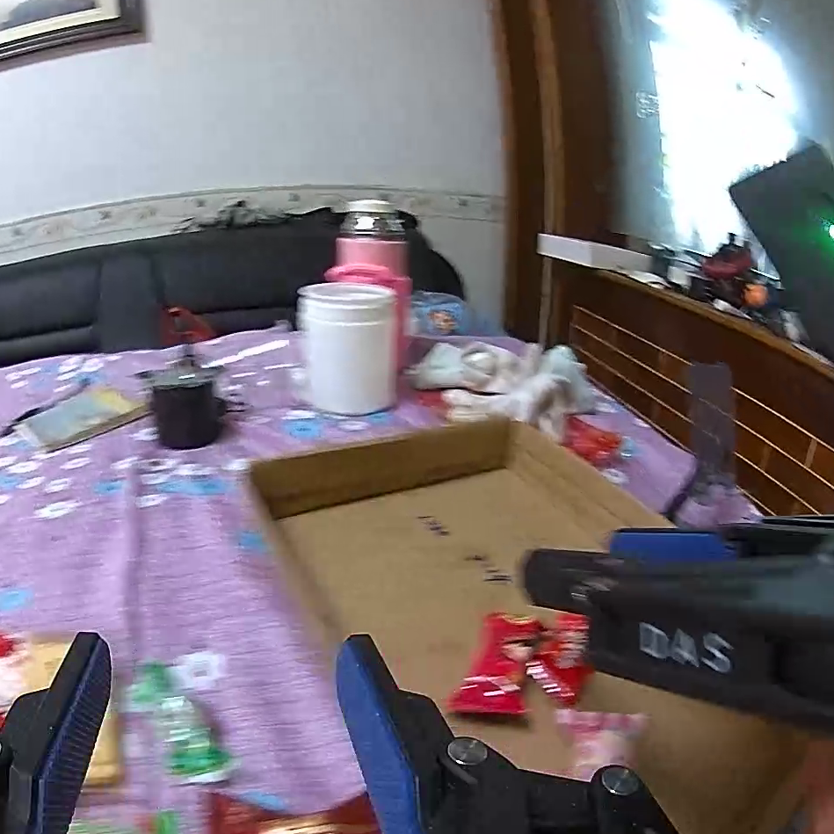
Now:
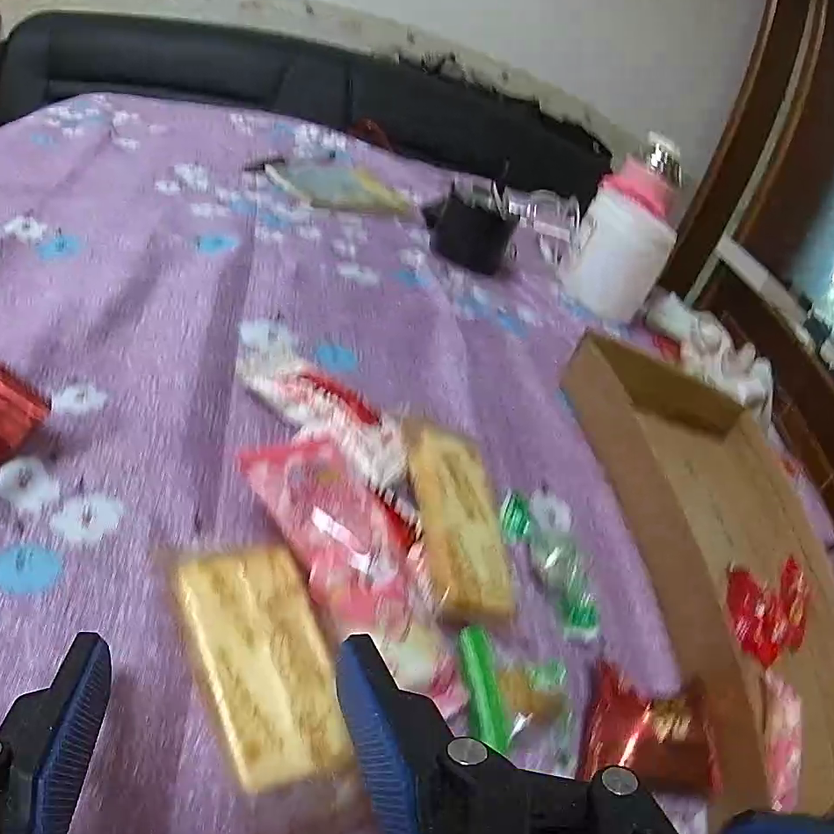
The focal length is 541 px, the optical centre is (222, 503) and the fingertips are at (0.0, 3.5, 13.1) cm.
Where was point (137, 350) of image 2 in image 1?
out of view
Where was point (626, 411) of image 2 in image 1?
[273, 529]
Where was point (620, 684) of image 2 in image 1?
[231, 819]
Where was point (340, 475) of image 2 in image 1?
out of view
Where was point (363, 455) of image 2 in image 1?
out of view
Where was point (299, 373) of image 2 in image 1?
out of view
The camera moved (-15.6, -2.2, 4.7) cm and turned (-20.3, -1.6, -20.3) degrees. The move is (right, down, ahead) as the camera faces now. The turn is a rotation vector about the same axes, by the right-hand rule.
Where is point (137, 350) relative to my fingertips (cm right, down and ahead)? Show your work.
Same point in image 1: out of view, so can't triangulate
Depth ~ 21.4 cm
Right of the camera ~ -3.5 cm
Down from the camera ~ -6.3 cm
Offset = (right, down, depth) - fingertips = (-3.5, -6.3, 21.4) - (0.0, 3.5, 13.1) = (-3.5, -9.8, 8.3) cm
If I closed now, would that point be between the fingertips? no
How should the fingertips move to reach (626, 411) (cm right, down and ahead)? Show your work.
Same point in image 1: (273, 529)
Lens distortion: too large to triangulate
Depth ~ 20.6 cm
Right of the camera ~ 19.6 cm
Down from the camera ~ -4.4 cm
Offset = (right, down, depth) - fingertips = (19.6, -4.4, 20.6) - (0.0, 3.5, 13.1) = (19.6, -7.9, 7.5) cm
If I closed now, would that point be between the fingertips? no
